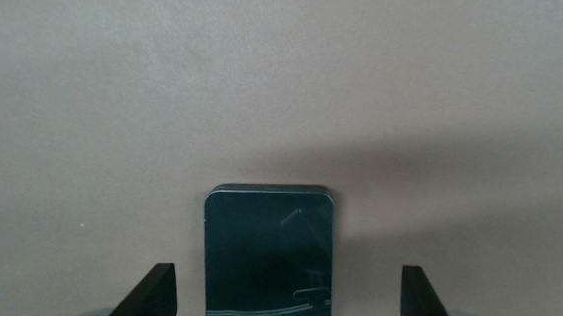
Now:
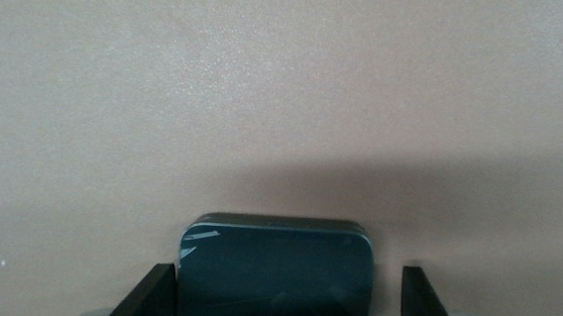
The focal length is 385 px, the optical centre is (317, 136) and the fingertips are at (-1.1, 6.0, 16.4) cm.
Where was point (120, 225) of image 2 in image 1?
[159, 196]
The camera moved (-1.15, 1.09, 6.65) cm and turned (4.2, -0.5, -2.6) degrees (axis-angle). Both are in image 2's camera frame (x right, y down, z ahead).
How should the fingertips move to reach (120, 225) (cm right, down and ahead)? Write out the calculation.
Same point in image 1: (159, 196)
Lens distortion: small
Without the rotation = (159, 196) rotated by (-4.2, 0.5, 2.6) degrees = (158, 218)
Disparity in x = 158 − 120 = 38 px
Pixels from centre = 158 − 317 = -159 px
Depth = (focal length × move right − pixels from centre × move ahead) ÷ disparity = (385 × (-1.15) − (-159) × 6.65) ÷ 38 = (-442.75 − (-1057.35)) ÷ 38 = 614.6 ÷ 38 = 16.2 cm
Right of the camera = (x − centre x) × depth ÷ focal length = (120 − 317) × 16.2 ÷ 385 = -8.3 cm
Down from the camera = (y − centre y) × depth ÷ focal length = (225 − 136) × 16.2 ÷ 385 = 3.7 cm
From the fingertips = (right, down, depth) − fingertips = (-8.3, 3.7, 16.2) − (-1.1, 6.0, 16.4) = (-7.2, -2.3, -0.2) cm
Between the fingers? no
